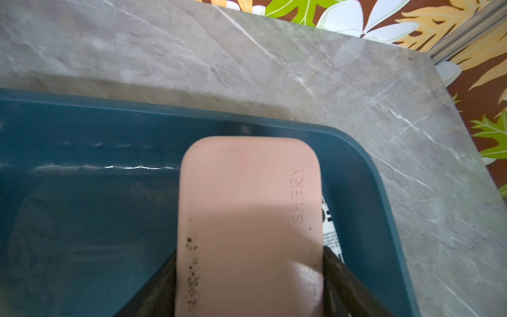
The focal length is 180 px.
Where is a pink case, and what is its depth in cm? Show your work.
Location: (249, 264)
Opposite edges: (178, 226), (321, 226)
Apparent size = 321 - 178 = 143 px
Real size ≈ 6.4 cm
Depth = focal length · real size / apparent size = 180 · 6.4 / 143 = 8.1 cm
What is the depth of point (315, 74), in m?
0.284
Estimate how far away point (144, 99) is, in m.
0.194
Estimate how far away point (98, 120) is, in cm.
11.8
